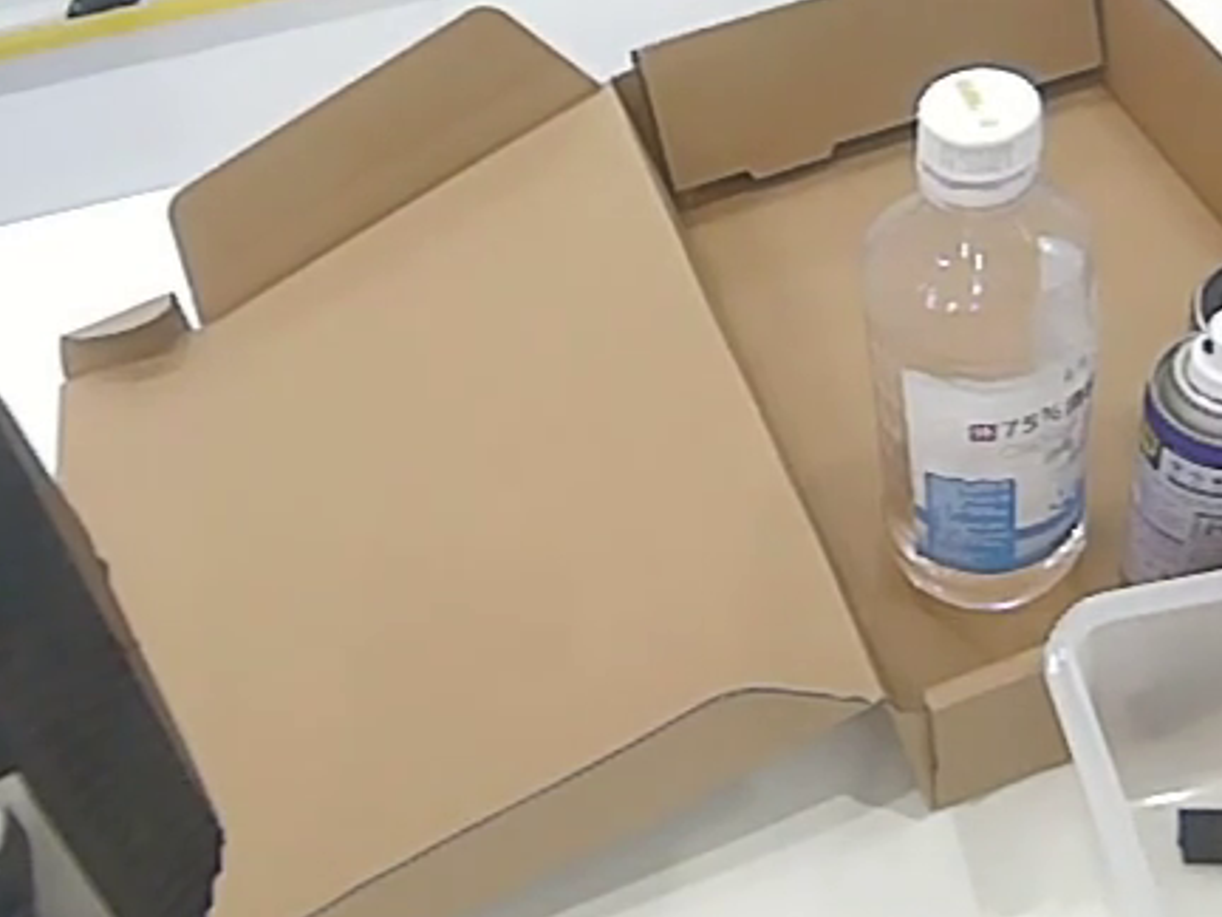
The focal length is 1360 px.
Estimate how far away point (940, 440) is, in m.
0.387
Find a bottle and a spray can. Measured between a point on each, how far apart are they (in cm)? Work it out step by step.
Bottle: at (980, 287), depth: about 35.1 cm
Spray can: at (1217, 451), depth: about 36.8 cm
Gap across the image: about 8.0 cm
Depth gap = 36.8 - 35.1 = 1.7 cm
Distance = sqrt(gap across the image^2 + depth gap^2) = sqrt(8.0^2 + 1.7^2) = 8.2 cm
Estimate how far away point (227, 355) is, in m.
0.562
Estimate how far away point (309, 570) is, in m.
0.470
